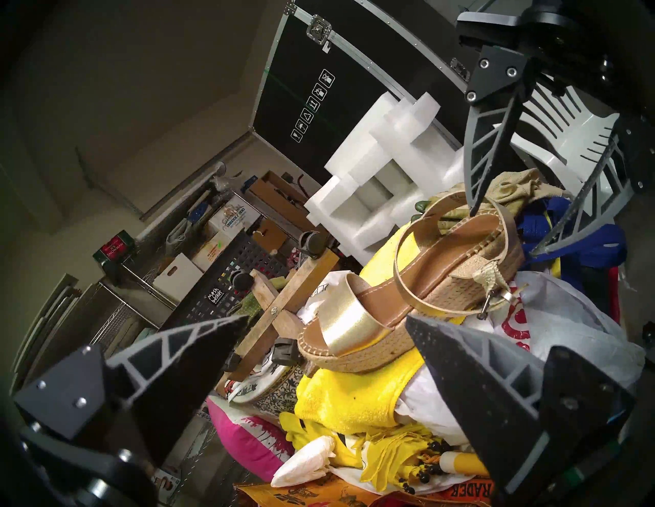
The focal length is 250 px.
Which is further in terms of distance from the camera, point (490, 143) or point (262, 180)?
point (262, 180)

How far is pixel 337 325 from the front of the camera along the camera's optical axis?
23.8cm

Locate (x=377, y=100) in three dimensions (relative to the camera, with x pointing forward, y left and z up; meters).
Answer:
(1.025, -0.219, 0.654)

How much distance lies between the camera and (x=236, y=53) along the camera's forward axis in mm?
2724

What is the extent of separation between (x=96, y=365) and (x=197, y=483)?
2.688 meters

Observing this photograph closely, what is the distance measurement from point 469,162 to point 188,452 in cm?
266.3

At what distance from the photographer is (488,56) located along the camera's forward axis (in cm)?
10.6

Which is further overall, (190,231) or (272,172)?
(272,172)

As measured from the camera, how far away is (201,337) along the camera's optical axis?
0.081 metres

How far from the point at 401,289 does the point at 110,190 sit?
2.947 metres

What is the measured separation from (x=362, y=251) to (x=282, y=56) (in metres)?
1.061

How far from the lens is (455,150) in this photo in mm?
994

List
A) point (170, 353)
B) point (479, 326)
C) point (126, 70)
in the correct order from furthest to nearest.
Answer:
point (126, 70)
point (479, 326)
point (170, 353)

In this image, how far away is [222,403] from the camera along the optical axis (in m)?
0.823

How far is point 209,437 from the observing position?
1825 millimetres

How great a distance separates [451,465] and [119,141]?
323.4cm

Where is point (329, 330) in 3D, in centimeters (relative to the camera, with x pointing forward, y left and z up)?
(24.1, -0.3, -7.8)

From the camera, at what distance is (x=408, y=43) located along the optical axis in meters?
0.828

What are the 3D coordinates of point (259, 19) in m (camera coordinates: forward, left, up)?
(2.550, 0.820, 2.820)

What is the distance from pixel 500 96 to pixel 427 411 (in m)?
0.224

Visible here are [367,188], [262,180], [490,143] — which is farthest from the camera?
[262,180]

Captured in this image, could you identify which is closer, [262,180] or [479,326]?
[479,326]

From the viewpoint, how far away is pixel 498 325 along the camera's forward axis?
20.4 cm
